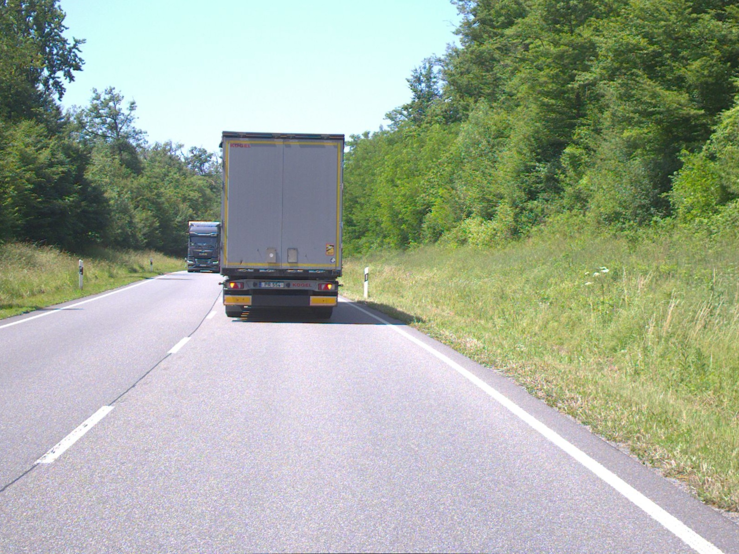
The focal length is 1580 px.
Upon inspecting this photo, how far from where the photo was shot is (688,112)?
137 feet

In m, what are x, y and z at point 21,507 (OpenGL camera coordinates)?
(-2.06, -1.36, -9.37)

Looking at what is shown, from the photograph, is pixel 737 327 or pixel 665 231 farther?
pixel 665 231

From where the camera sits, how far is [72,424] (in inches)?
544

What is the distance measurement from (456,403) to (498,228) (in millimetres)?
55761

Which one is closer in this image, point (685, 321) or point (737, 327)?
point (737, 327)

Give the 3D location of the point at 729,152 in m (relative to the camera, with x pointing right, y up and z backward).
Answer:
(8.71, 2.99, -38.26)

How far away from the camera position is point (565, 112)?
65.4 metres

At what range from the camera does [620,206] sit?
47.7 meters

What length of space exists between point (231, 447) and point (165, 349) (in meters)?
11.8

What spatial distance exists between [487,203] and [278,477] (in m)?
62.9

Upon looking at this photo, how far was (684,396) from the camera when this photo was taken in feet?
58.4

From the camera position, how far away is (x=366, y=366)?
20.6 metres

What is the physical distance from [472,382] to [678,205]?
1041 inches

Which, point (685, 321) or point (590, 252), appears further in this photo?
point (590, 252)

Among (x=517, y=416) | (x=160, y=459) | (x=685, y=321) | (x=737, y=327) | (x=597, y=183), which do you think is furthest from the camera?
(x=597, y=183)

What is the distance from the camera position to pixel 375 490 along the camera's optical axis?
33.4ft

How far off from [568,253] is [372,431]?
121ft

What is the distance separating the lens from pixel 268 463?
447 inches

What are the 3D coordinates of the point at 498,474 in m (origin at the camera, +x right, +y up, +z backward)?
(0.89, -1.36, -10.93)

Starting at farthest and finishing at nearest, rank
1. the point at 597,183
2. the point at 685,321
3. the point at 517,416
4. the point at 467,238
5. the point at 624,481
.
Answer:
the point at 467,238
the point at 597,183
the point at 685,321
the point at 517,416
the point at 624,481

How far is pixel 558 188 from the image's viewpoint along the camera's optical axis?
66.2 metres

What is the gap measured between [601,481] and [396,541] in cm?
268
